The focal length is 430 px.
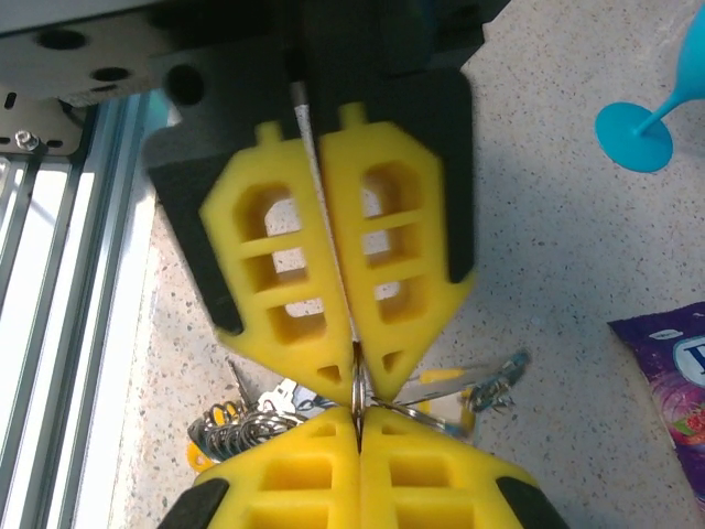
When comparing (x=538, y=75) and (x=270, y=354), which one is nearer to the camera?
(x=270, y=354)

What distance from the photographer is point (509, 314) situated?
318mm

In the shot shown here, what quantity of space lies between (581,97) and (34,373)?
48.9 centimetres

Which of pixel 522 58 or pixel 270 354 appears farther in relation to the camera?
pixel 522 58

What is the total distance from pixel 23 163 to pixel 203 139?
33.0cm

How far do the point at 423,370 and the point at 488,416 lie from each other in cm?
5.3

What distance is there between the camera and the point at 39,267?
28.8 cm

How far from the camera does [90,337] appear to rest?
280mm

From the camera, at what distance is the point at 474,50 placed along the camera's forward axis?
10.7cm

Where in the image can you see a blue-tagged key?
(496, 380)

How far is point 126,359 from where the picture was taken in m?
0.276

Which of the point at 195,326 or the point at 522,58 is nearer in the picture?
the point at 195,326

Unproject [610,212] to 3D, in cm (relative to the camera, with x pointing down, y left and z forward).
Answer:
(-4.8, -21.6, 36.0)

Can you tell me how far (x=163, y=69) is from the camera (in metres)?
0.067

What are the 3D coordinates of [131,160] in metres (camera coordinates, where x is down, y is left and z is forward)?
(-0.084, 0.173, 0.333)

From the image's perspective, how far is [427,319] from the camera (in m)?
0.088

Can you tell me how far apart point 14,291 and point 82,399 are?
0.087m

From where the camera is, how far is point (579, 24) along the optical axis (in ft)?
1.424
